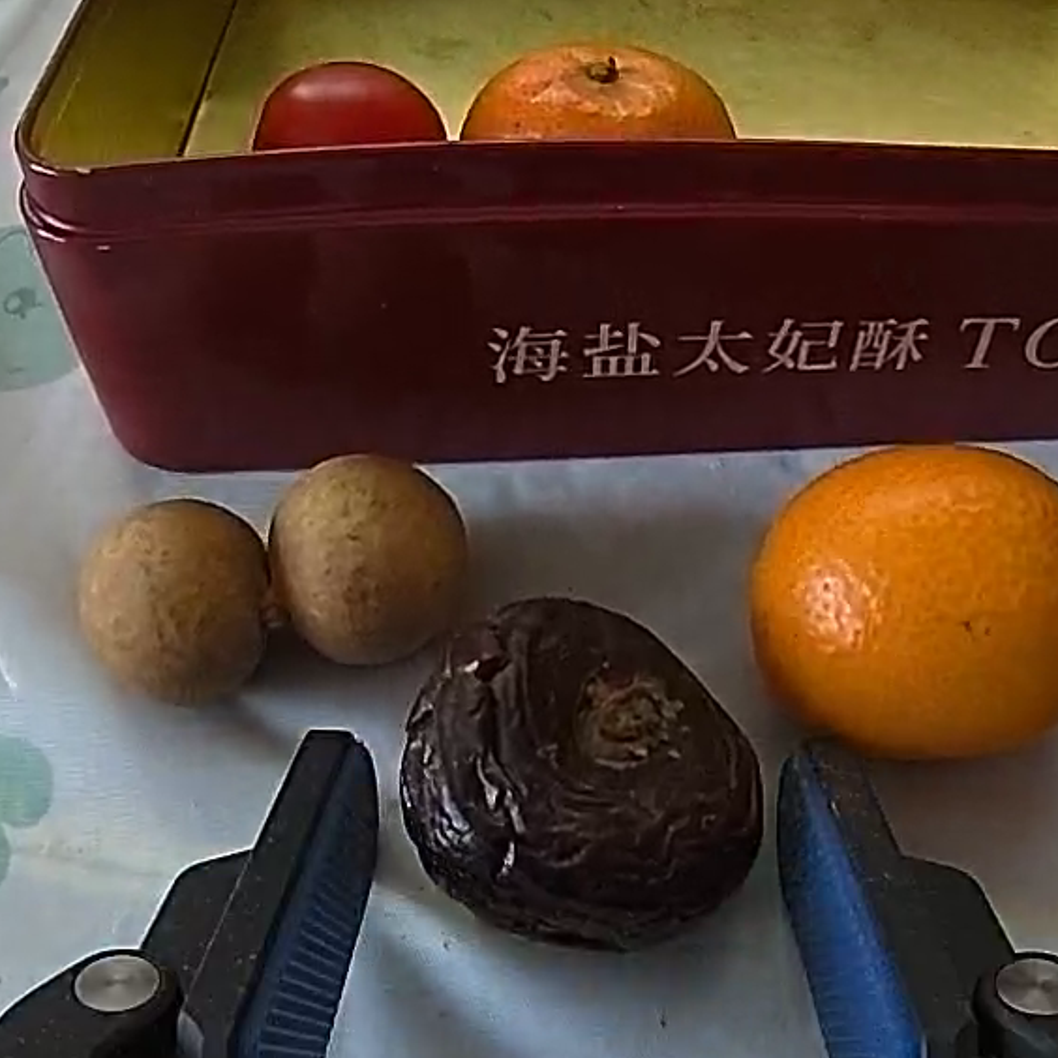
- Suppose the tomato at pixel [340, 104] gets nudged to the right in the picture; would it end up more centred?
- yes
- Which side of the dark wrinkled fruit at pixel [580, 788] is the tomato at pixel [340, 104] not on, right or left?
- right
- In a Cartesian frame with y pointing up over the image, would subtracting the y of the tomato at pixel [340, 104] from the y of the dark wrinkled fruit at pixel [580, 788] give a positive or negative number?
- negative
